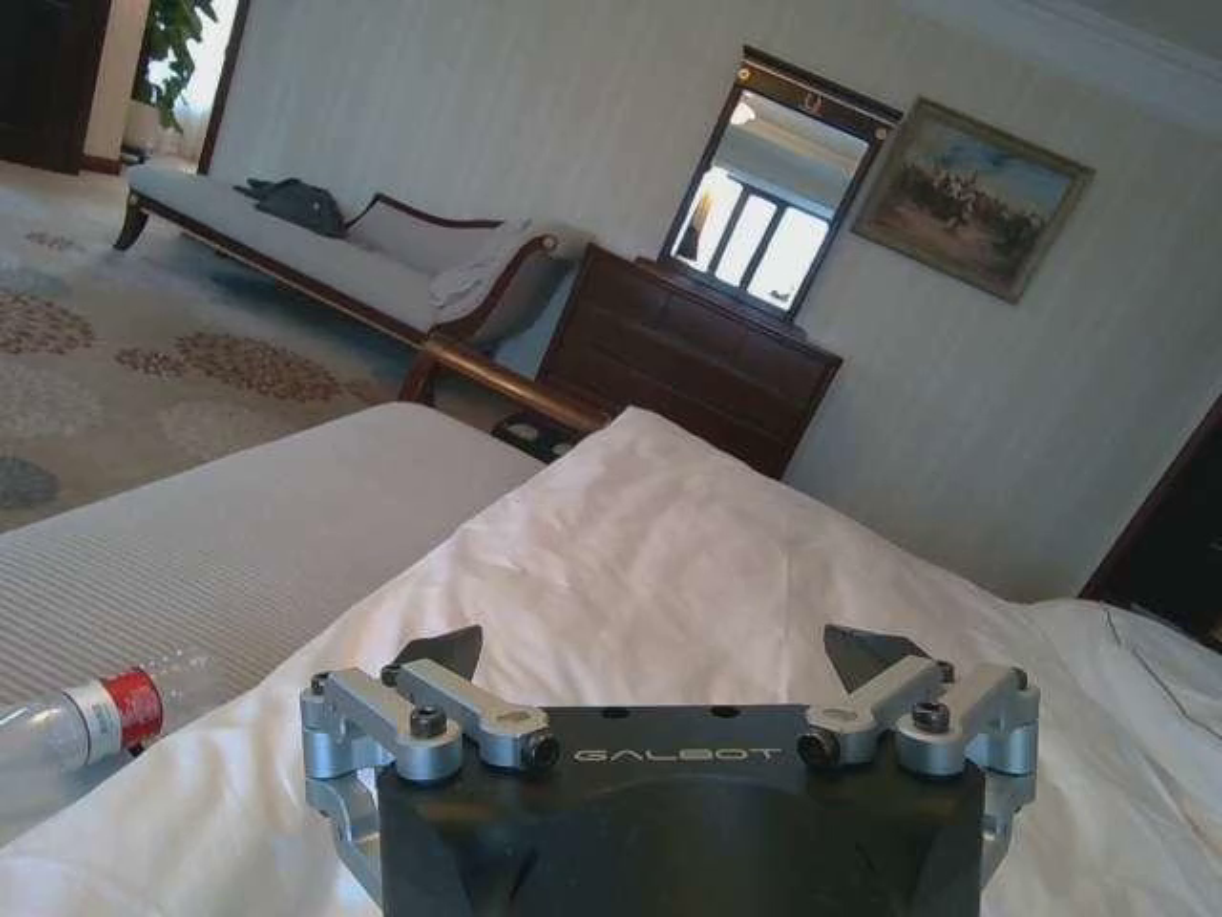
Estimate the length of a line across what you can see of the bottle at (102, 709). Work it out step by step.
Physical span ≈ 6.1 cm
Opposite edges: (93, 681), (117, 754)
Span in pixels = √((117 - 93)² + (754 - 681)²) = 77 px
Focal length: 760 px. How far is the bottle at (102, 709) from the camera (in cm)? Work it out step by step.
Depth = focal length × physical span / span in pixels = 760 × 6.1 / 77 = 60.2 cm
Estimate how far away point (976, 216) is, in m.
3.274
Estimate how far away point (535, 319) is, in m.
3.597
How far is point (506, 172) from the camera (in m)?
3.580
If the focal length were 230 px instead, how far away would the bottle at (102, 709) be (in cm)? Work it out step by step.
Depth = focal length × physical span / span in pixels = 230 × 6.1 / 77 = 18.2 cm
